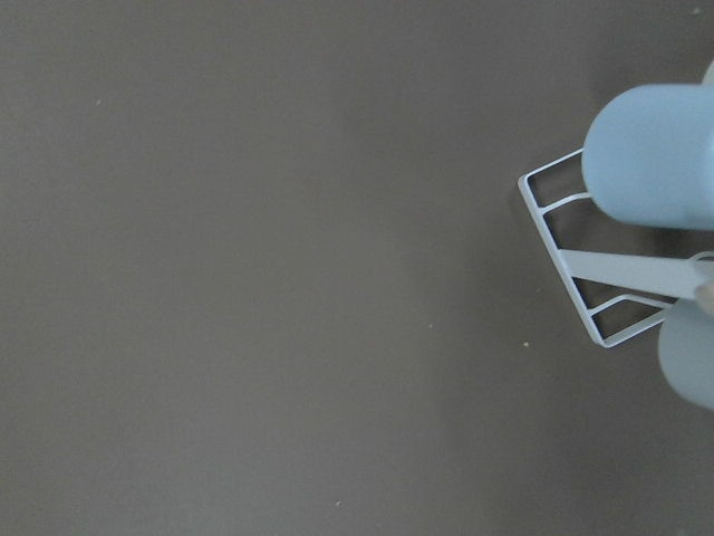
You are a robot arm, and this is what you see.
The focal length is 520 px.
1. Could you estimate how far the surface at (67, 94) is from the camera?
35.0 cm.
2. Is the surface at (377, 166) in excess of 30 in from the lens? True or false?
False.
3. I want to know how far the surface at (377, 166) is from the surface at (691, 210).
19.2 cm.
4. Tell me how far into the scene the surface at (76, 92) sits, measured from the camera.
35.0 cm.
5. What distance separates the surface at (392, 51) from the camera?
35.1 cm.
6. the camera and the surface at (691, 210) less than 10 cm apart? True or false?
False.
